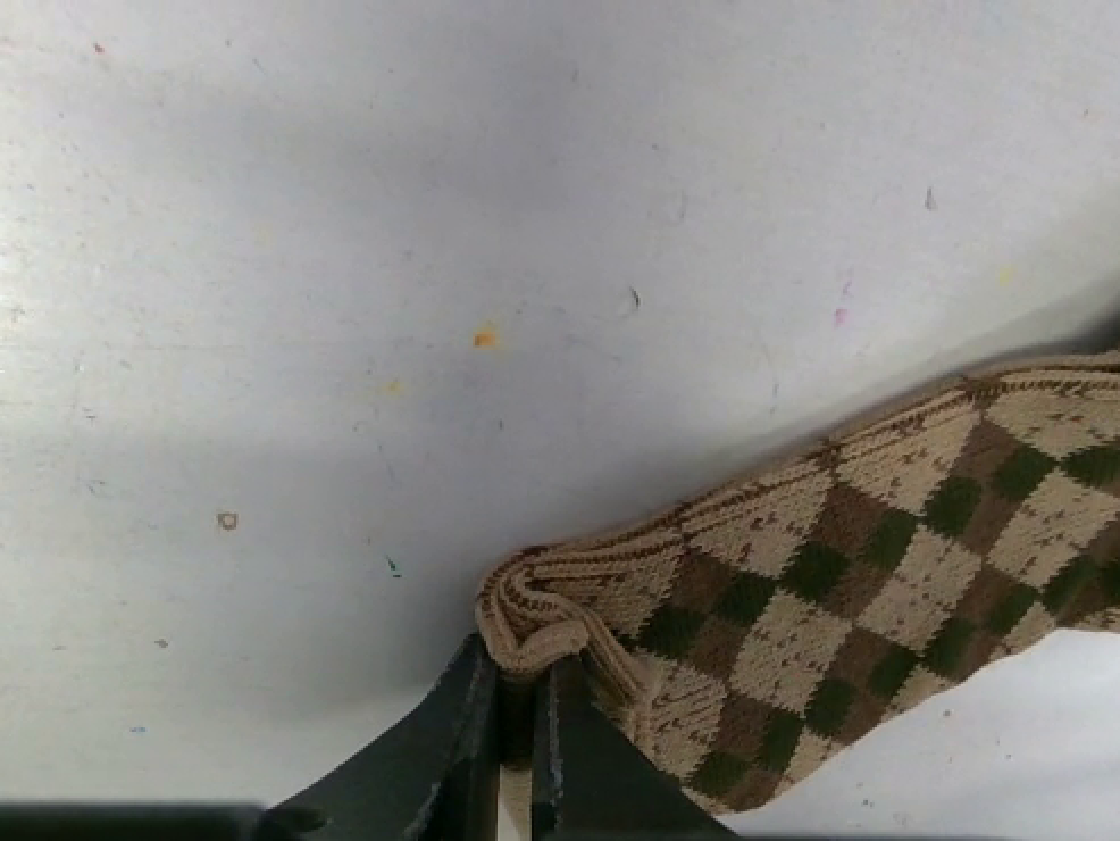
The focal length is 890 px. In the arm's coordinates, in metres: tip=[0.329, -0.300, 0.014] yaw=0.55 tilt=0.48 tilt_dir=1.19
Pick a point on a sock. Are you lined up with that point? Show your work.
Sock: pixel (753, 626)
Spot straight below the gripper: (513, 636)
Gap right in the image: about 0.041 m
Gap up in the image: about -0.003 m
Image right, in the arm's axes = (cos(yaw), sin(yaw)) = (cos(0.55), sin(0.55)) = (0.853, 0.523)
Image up, in the arm's axes = (-sin(yaw), cos(yaw)) = (-0.523, 0.853)
Move = gap right * image right + gap up * image up = 0.041 * (0.853, 0.523) + (-0.003) * (-0.523, 0.853) = (0.037, 0.019) m
New position = tip + move = (0.329, -0.300) + (0.037, 0.019) = (0.366, -0.281) m
Distance to move = sqrt(0.037^2 + 0.019^2) = 0.042 m
Lined up (within 0.02 m)? 0.042 >= 0.02, so no
